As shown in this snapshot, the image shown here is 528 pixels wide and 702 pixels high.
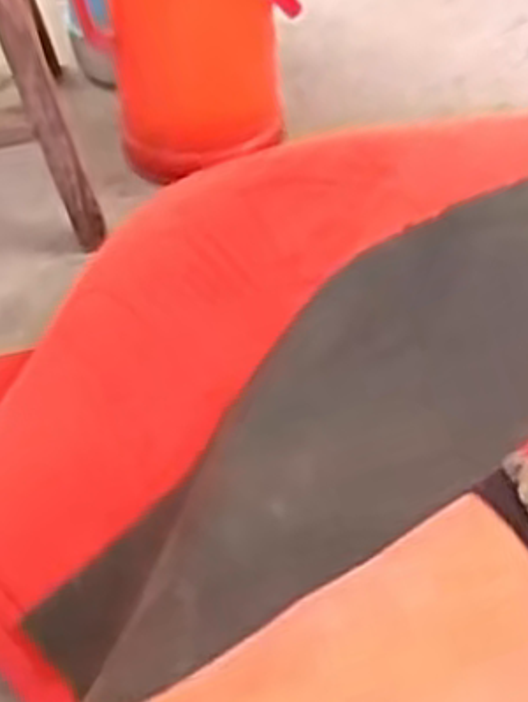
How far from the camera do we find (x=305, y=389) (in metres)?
0.73

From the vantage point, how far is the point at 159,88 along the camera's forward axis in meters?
1.19

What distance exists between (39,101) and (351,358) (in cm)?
51.6

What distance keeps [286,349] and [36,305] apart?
0.43m

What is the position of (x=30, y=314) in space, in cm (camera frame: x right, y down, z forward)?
(-20.2, -3.2, 113.3)

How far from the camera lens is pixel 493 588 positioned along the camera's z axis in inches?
11.23

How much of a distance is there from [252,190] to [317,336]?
7.11 inches

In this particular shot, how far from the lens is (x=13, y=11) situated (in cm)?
109.0

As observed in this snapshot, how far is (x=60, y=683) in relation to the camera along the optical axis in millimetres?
760

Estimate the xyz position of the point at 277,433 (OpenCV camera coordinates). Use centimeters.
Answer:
(0.7, 4.6, 72.4)

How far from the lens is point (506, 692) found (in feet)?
0.91

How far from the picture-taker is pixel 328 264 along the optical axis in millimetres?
864

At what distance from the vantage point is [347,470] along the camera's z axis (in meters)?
0.68

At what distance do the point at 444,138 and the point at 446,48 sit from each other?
595 mm

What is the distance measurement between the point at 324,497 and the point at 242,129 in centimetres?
66.5

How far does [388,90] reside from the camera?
145.9 centimetres

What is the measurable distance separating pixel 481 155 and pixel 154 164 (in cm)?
41.1

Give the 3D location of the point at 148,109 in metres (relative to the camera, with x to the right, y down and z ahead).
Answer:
(-0.106, -0.221, 1.196)
